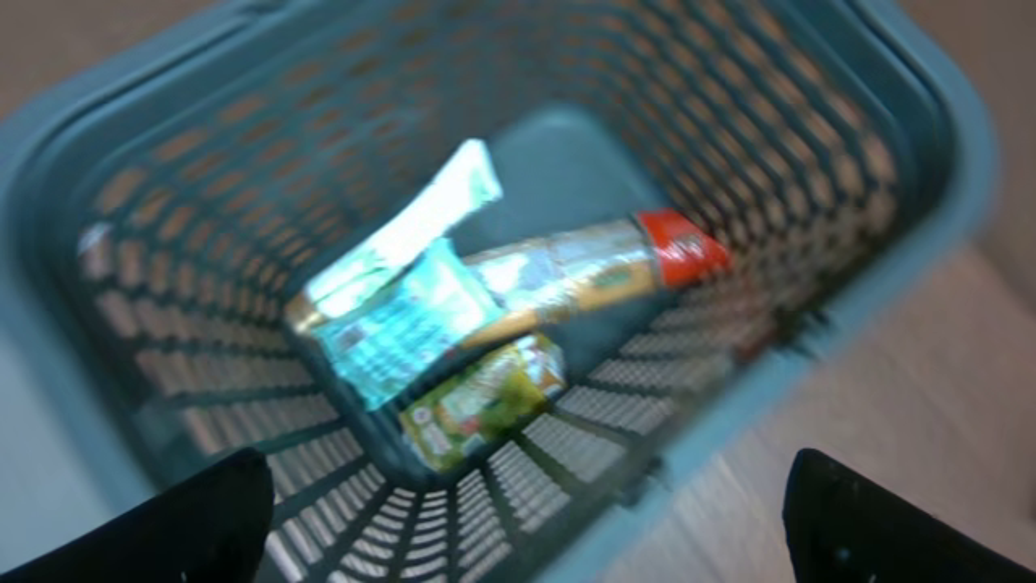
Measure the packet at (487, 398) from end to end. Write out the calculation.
Actual size ≈ 14.1 cm
Edge pixels: (414, 446), (561, 351)
Size in pixels = √((561 - 414)² + (446 - 351)²) = 175 px
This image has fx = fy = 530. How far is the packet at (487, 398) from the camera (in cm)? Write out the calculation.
Distance = focal length × actual size / size in pixels = 530 × 14.1 / 175 = 42.7 cm
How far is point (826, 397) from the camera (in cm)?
52.6
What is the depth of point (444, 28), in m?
0.330
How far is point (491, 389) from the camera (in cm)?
41.9
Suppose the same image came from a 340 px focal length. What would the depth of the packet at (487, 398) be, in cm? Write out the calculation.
Distance = focal length × actual size / size in pixels = 340 × 14.1 / 175 = 27.4 cm
